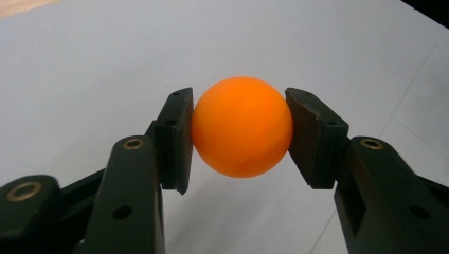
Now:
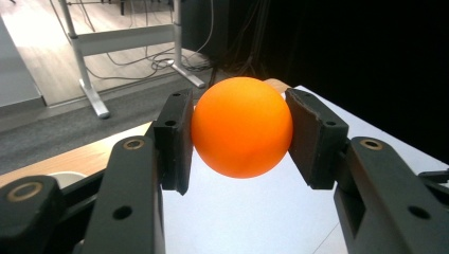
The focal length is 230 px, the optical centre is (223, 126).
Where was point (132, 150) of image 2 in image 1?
on the gripper
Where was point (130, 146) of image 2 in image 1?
on the gripper
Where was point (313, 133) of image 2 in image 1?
on the gripper
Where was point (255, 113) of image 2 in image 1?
moved
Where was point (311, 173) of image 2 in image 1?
on the gripper
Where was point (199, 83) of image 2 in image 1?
out of view
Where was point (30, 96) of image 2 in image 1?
out of view
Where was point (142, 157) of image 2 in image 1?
on the gripper
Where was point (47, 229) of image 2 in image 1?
on the gripper
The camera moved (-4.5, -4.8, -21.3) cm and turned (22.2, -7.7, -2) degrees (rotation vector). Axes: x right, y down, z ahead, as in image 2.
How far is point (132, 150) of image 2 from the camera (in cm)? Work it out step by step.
In image 1: it moves with the camera, so can't triangulate
Depth by eye ≈ 7.3 cm
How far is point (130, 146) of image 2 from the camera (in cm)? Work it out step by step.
In image 1: it moves with the camera, so can't triangulate
Depth by eye ≈ 7.7 cm
